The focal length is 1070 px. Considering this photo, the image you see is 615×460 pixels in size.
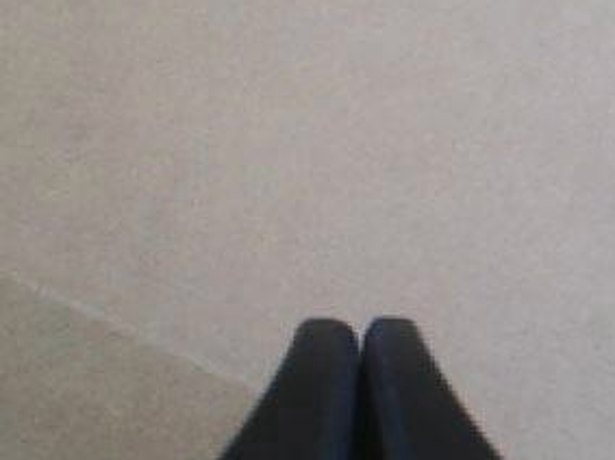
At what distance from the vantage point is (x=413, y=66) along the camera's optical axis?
0.280 meters

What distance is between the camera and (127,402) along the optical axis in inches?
10.46

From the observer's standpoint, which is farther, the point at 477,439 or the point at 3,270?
the point at 3,270

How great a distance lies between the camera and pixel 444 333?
10.57 inches

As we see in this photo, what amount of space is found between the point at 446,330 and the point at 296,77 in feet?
0.248

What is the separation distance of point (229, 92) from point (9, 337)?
0.265 ft

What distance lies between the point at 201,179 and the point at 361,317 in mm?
54

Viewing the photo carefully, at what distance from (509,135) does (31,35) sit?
0.419 feet

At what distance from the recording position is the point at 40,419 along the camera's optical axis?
265mm

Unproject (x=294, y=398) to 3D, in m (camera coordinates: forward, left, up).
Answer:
(0.100, 0.001, -0.015)

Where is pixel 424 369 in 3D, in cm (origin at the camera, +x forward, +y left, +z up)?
(10.7, -1.2, -1.4)

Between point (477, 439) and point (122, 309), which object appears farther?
point (122, 309)

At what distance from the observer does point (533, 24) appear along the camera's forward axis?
28.2 cm

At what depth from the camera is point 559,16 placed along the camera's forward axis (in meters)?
0.282

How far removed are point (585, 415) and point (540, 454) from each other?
0.048ft

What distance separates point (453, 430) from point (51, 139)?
0.660 feet

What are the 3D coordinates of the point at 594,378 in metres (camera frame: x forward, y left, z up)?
(0.267, -0.070, -0.036)

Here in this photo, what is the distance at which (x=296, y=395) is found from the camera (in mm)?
101

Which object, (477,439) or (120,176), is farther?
(120,176)

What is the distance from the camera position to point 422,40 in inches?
11.06

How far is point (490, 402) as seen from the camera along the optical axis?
0.266 meters
